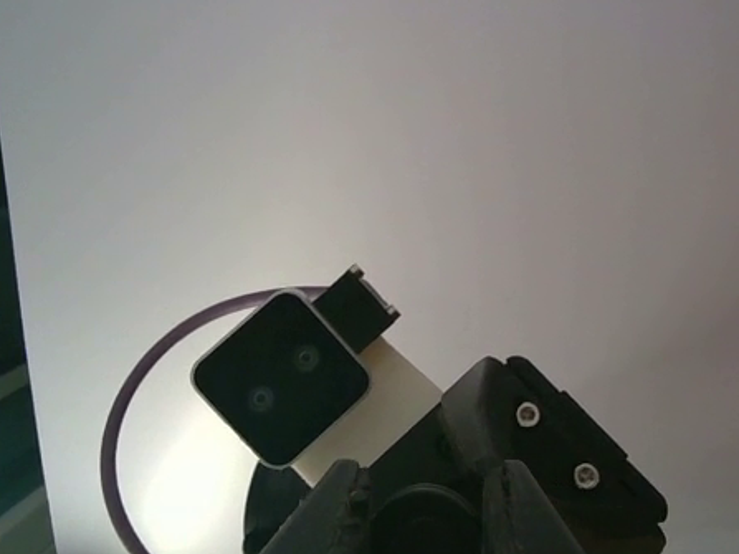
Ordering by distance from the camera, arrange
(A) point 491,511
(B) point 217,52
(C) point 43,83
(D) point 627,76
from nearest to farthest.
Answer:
(A) point 491,511 → (D) point 627,76 → (B) point 217,52 → (C) point 43,83

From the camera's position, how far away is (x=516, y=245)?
2.065 feet

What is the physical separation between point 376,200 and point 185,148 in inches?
8.24

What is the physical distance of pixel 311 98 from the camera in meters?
0.64

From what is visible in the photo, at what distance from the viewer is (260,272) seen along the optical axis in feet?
2.32

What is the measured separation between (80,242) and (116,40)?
0.23m

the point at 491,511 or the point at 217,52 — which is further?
the point at 217,52

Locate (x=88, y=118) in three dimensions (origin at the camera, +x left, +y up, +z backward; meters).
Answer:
(0.297, 0.169, -0.708)

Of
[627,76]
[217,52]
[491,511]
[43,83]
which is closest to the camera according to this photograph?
[491,511]

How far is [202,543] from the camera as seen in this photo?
2.701ft

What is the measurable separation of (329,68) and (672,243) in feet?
1.20

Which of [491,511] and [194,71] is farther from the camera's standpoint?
[194,71]

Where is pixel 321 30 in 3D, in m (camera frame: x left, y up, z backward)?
(0.045, 0.234, -0.614)

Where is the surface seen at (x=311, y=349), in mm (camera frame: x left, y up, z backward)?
(18, -23, -206)

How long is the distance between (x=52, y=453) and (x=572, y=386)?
657 mm

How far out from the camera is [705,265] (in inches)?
22.98

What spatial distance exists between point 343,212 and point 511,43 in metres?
0.23

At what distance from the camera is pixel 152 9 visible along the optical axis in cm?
65.5

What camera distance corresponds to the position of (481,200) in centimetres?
62.6

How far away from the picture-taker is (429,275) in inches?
25.93

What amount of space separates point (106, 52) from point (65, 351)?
1.170 ft

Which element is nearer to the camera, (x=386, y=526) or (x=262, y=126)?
(x=386, y=526)

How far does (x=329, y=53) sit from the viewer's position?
618 mm
